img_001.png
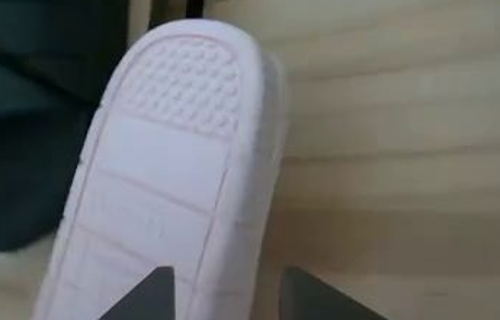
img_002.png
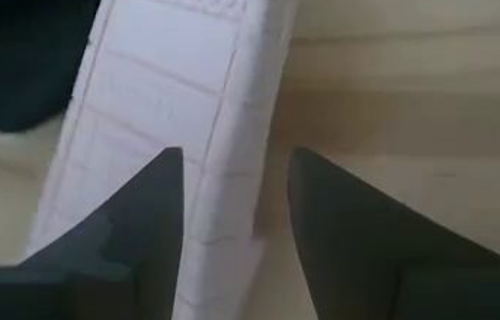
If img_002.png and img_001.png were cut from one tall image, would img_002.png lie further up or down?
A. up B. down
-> B. down
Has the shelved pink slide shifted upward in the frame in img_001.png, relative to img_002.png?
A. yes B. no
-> B. no
